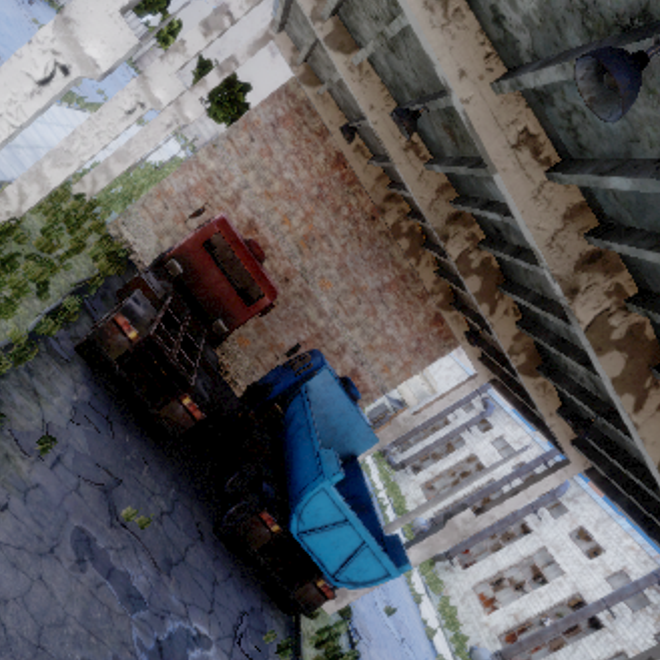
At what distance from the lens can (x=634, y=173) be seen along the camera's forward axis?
272 inches

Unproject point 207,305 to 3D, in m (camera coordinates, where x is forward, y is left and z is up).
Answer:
(18.59, 3.64, 0.63)

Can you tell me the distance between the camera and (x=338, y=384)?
18.2 m

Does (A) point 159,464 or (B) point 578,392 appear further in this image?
(B) point 578,392

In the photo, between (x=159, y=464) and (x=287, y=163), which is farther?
(x=287, y=163)

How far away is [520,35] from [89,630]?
28.7 ft

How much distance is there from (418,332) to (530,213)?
14.9m

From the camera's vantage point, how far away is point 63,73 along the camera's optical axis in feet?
25.4

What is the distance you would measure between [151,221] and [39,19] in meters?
21.6

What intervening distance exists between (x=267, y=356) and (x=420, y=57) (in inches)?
540

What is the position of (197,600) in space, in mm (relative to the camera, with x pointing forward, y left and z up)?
(10963, 2435, -4957)

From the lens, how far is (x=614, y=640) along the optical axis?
3210 centimetres

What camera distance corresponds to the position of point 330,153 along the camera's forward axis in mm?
21800

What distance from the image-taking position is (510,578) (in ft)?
207

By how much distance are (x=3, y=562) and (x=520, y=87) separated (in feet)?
26.6

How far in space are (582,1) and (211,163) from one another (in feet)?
54.0

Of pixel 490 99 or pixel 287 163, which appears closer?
pixel 490 99

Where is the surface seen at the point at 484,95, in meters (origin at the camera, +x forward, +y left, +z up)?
(8.45, -1.76, 2.72)

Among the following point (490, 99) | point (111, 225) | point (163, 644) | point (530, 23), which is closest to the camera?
point (530, 23)

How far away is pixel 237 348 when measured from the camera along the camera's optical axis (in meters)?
23.0

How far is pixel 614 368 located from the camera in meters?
9.59

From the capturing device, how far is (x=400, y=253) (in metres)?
22.9

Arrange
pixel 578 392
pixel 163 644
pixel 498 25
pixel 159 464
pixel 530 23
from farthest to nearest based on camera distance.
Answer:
1. pixel 578 392
2. pixel 159 464
3. pixel 163 644
4. pixel 498 25
5. pixel 530 23
